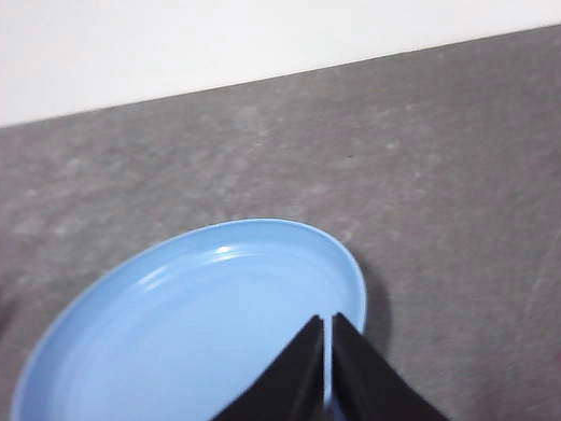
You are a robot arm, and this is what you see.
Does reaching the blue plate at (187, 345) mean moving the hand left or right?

left

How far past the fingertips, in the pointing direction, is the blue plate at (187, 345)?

Looks like 142mm.

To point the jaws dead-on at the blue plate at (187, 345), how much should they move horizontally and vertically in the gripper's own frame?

It's 84mm to the left and 109mm down.

